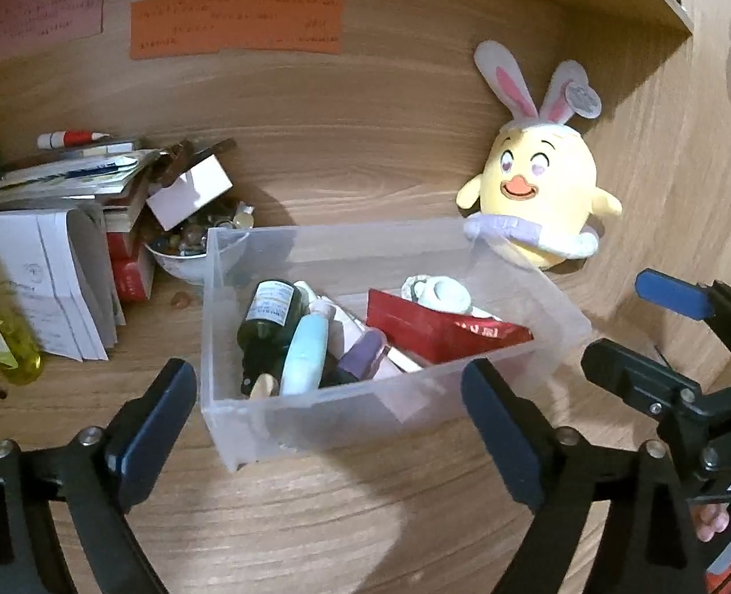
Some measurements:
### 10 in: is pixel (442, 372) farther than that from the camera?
No

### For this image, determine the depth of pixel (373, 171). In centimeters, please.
40.0 cm

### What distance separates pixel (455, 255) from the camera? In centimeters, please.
35.5 cm

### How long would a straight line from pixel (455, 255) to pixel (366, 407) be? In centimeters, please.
22.0 cm

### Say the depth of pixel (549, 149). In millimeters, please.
328 mm

